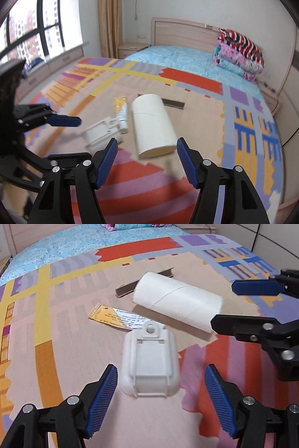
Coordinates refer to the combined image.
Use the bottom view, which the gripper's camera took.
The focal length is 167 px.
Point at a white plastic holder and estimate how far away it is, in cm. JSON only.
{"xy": [150, 363], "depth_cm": 13.8}
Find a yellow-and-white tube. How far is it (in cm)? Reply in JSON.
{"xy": [119, 318], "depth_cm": 18.8}
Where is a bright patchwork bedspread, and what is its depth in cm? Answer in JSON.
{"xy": [21, 346], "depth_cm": 15.2}
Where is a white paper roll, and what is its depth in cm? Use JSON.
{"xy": [179, 303], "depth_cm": 17.8}
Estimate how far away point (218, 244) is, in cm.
37.7
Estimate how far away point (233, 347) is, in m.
0.180
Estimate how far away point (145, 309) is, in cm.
20.7
